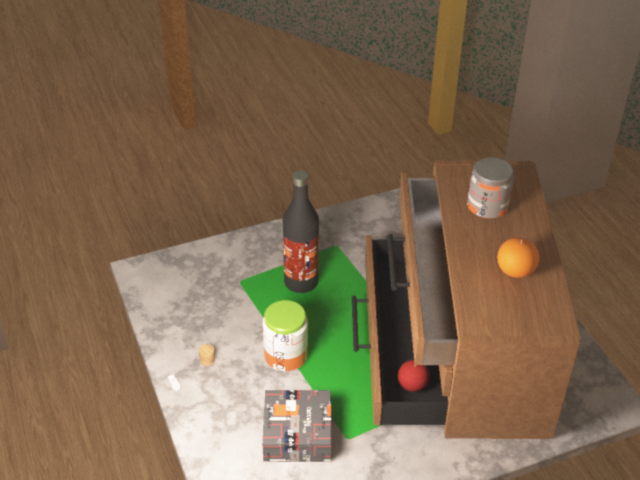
Query: From the jar seen at [285, 335], how far is the bottle seen at [301, 239]?
(A) 0.4 ft
(B) 1.6 ft
(C) 0.2 ft
(D) 0.8 ft
Result: D
Query: What's the camera depth reading for the jar seen at [285, 335]?
(A) 12.9 ft
(B) 6.4 ft
(C) 3.1 ft
(D) 26.2 ft
Result: B
Query: What depth would a depth sensor at the camera report for the bottle seen at [301, 239]?
(A) 6.8 ft
(B) 3.2 ft
Result: A
Query: What distance is the cylinder seen at [206, 354] from the camera at?
(A) 6.6 ft
(B) 9.8 ft
Result: A
Query: Seen from the camera, which is farther off, the point at [283, 352] or the point at [194, 45]?
(A) the point at [283, 352]
(B) the point at [194, 45]
Result: B
